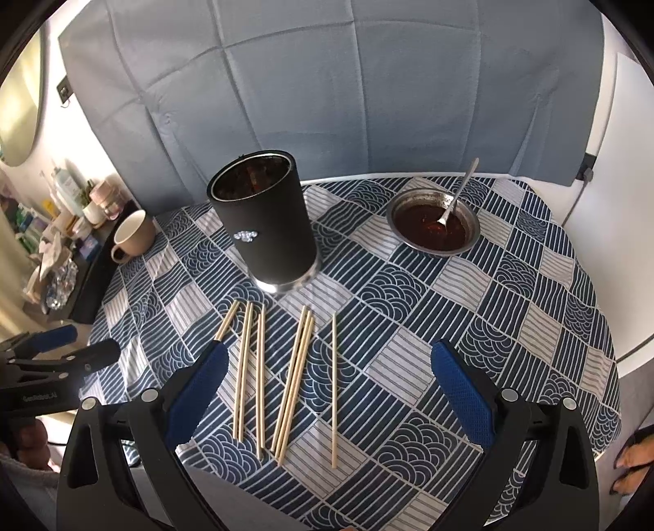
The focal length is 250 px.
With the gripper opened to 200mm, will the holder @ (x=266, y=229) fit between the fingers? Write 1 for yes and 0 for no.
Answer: 1
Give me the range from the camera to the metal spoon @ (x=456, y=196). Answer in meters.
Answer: 0.369m from the camera.
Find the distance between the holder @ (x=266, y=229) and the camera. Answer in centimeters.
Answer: Estimated at 27.3cm.
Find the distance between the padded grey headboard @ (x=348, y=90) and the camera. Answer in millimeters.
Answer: 339mm.
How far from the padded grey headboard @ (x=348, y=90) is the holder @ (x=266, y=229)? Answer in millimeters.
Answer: Looks like 282mm.
